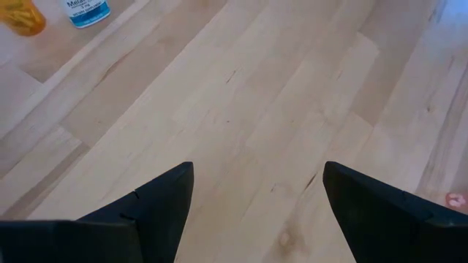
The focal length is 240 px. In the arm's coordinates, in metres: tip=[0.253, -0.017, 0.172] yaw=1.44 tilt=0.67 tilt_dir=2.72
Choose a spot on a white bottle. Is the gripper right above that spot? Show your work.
White bottle: pixel (86, 11)
Going straight down, the gripper lands at: (211, 192)
Error right in the picture: about -0.160 m
Error up in the picture: about 0.208 m
Picture right, in the arm's axes = (cos(yaw), sin(yaw)) = (cos(1.44), sin(1.44)) = (0.130, 0.991)
Picture up, in the arm's axes = (-sin(yaw), cos(yaw)) = (-0.991, 0.130)
Move = error right * picture right + error up * picture up = -0.160 * (0.130, 0.991) + 0.208 * (-0.991, 0.130) = (-0.227, -0.132) m
Goal = tip + move = (0.253, -0.017) + (-0.227, -0.132) = (0.026, -0.149) m
Length of the move = sqrt((-0.227)^2 + (-0.132)^2) = 0.263 m
Lined up (within 0.02 m)? 0.263 >= 0.02, so no
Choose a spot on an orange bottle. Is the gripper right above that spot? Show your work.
Orange bottle: pixel (22, 17)
Going straight down, the gripper lands at: (211, 192)
Error right in the picture: about -0.222 m
Error up in the picture: about 0.188 m
Picture right, in the arm's axes = (cos(yaw), sin(yaw)) = (cos(1.44), sin(1.44)) = (0.130, 0.991)
Picture up, in the arm's axes = (-sin(yaw), cos(yaw)) = (-0.991, 0.130)
Move = error right * picture right + error up * picture up = -0.222 * (0.130, 0.991) + 0.188 * (-0.991, 0.130) = (-0.215, -0.196) m
Goal = tip + move = (0.253, -0.017) + (-0.215, -0.196) = (0.038, -0.213) m
Length of the move = sqrt((-0.215)^2 + (-0.196)^2) = 0.291 m
Lined up (within 0.02 m)? 0.291 >= 0.02, so no
